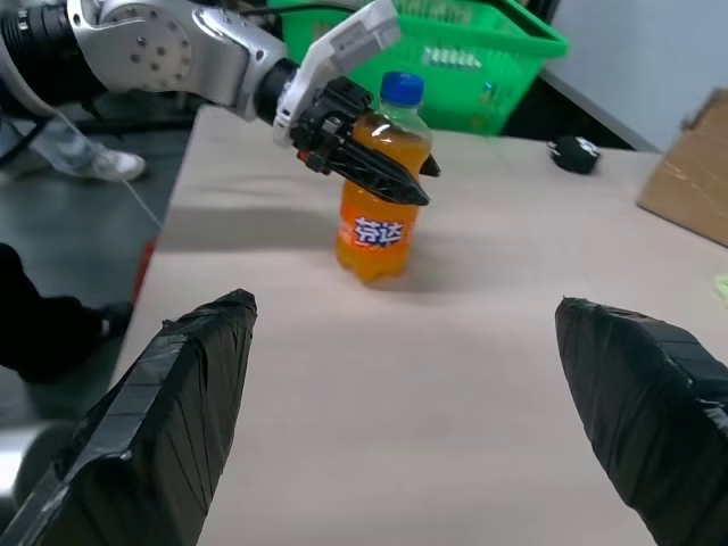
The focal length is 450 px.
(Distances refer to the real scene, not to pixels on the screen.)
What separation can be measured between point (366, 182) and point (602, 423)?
254 mm

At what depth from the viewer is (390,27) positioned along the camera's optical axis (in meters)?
0.29

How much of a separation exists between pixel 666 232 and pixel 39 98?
624 mm

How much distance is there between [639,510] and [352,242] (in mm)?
298

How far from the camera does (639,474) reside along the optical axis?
7.1cm

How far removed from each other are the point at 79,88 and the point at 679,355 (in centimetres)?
37.6

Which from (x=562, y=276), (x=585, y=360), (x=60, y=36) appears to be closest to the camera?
(x=585, y=360)

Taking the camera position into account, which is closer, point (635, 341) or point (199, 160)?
point (635, 341)

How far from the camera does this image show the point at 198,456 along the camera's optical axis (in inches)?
2.74

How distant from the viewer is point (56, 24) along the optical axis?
0.933ft

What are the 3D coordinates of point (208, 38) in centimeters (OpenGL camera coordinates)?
(-10.6, 16.7, -31.1)

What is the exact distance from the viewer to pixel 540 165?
1.968 feet

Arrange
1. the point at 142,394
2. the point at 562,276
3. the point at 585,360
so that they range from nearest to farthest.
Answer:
the point at 142,394 < the point at 585,360 < the point at 562,276

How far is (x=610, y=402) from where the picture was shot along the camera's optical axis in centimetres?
7.9

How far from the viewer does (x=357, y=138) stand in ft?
1.03

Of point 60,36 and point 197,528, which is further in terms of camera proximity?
point 60,36

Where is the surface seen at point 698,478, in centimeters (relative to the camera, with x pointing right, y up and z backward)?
(4.6, -2.8, -6.0)

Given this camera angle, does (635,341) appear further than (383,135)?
No

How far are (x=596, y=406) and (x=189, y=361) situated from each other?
0.241 ft

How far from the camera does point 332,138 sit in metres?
0.31

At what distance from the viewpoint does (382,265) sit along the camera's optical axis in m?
0.37

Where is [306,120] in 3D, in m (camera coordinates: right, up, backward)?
(-0.037, 0.109, -0.312)

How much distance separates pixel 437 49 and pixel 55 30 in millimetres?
467
